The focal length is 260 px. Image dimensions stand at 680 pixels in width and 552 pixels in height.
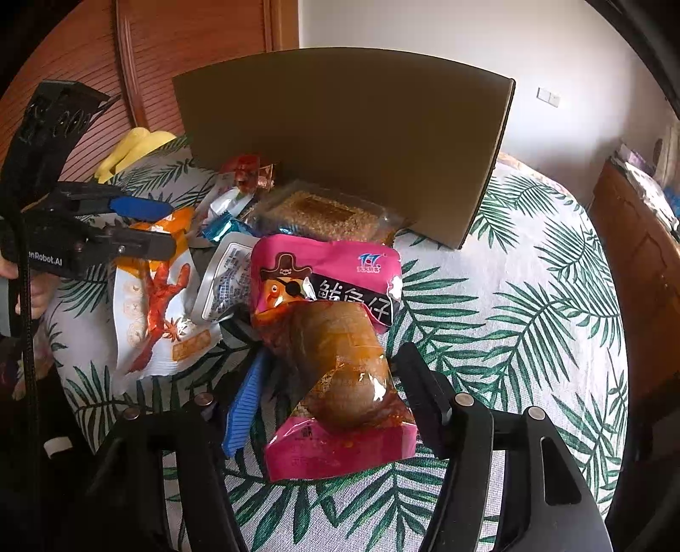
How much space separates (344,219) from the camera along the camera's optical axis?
0.161 meters

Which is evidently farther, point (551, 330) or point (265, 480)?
point (551, 330)

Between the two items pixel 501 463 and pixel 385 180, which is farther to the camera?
pixel 385 180

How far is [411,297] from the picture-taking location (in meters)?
0.148

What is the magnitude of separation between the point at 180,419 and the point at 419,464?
96 mm

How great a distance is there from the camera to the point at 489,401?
105mm

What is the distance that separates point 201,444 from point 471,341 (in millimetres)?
135

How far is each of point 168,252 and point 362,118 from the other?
14.7 cm

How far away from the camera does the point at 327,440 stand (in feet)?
0.261

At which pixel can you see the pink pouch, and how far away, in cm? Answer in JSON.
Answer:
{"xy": [332, 352], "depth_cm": 9.2}

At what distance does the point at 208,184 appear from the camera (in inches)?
9.29

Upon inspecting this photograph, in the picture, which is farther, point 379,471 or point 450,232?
point 450,232

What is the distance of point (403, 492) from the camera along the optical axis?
0.265ft

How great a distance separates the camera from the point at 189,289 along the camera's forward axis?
138mm

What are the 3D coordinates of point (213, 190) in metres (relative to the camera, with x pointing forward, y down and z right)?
(0.212, -0.084, -0.109)

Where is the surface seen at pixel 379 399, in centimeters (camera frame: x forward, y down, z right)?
(8.7, 4.3, 1.7)

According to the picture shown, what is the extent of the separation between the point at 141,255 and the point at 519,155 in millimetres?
2148

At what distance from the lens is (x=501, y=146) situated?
4.694 feet
